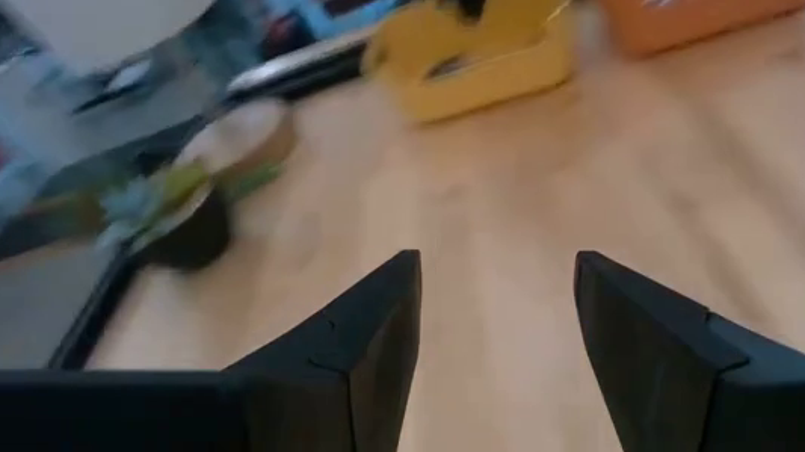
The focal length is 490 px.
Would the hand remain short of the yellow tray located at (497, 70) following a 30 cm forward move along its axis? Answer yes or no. yes
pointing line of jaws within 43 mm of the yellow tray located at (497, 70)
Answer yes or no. yes
